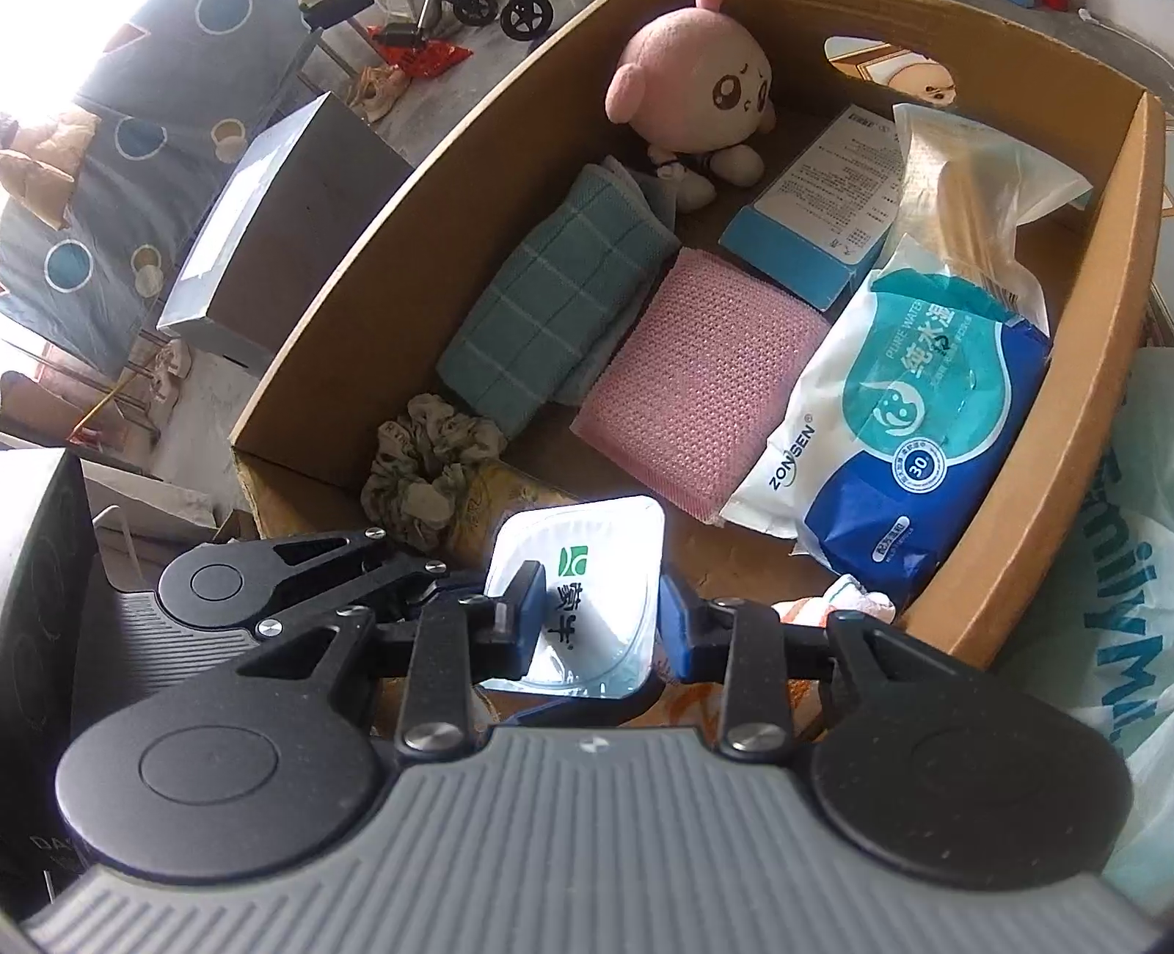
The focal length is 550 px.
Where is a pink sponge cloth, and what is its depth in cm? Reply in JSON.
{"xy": [704, 390], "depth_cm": 25.5}
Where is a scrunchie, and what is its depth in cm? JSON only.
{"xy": [434, 470], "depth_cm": 30.1}
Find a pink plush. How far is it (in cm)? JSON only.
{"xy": [696, 80], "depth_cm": 24.1}
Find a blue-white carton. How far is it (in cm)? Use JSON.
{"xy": [814, 219], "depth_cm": 25.7}
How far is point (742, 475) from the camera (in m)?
0.237
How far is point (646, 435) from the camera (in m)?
0.264
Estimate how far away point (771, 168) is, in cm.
28.8
